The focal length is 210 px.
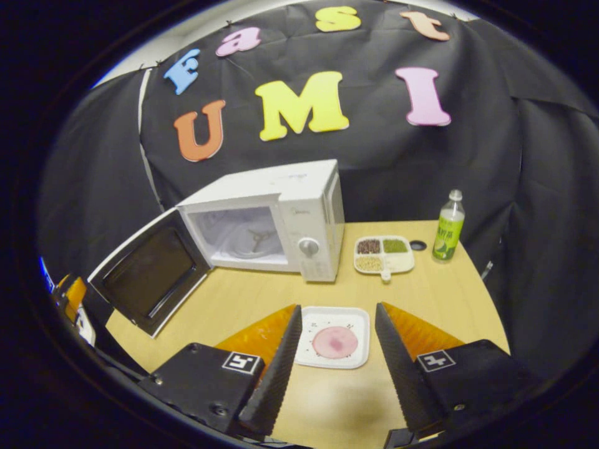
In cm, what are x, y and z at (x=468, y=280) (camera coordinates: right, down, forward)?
(40.1, 15.4, 33.3)

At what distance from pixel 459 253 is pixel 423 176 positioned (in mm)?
377

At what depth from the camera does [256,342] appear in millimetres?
94

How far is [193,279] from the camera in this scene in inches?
20.90

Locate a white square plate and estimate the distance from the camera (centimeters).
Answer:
(334, 360), 27.2 centimeters

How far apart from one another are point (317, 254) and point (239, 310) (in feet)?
0.845

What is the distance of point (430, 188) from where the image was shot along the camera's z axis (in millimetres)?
647

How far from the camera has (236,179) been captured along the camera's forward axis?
0.628 m

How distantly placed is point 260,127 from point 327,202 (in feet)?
1.864

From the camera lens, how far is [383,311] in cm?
12.1

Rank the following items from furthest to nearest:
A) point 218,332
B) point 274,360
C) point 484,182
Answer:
point 484,182
point 218,332
point 274,360

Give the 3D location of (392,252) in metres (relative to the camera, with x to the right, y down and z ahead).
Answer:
(0.252, 0.087, 0.500)

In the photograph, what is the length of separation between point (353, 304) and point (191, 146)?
1.013 m

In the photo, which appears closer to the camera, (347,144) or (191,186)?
(347,144)

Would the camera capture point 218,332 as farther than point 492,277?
No

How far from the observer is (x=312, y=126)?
679 millimetres

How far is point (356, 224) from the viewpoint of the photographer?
2.324 feet

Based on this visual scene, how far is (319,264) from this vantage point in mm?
431
